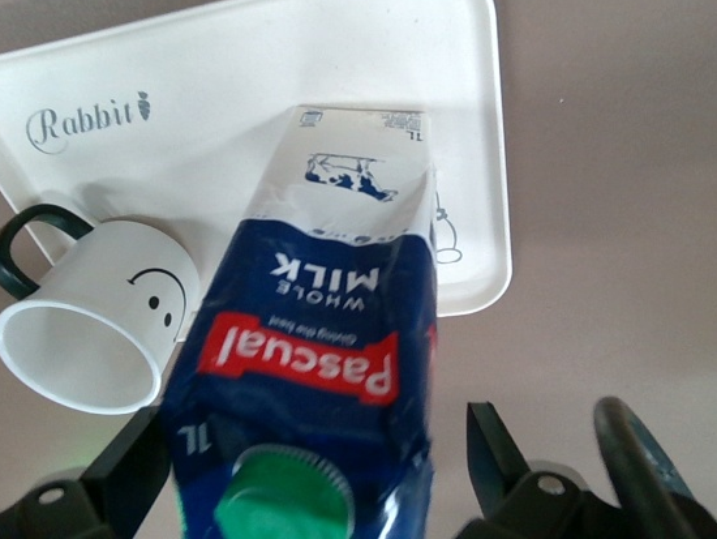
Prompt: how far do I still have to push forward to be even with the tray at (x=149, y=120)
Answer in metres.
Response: 0.14 m ahead.

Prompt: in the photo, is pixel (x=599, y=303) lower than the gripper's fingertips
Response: No.

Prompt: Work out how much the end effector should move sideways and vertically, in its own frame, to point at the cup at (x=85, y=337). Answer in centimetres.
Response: Move the gripper 15 cm left and 3 cm down.

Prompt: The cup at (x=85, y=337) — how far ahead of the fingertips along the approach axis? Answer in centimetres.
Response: Roughly 15 cm ahead of the tips.

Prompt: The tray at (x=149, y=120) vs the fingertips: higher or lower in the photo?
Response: The tray at (x=149, y=120) is higher in the photo.

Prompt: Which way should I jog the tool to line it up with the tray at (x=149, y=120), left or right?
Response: I'd say left.

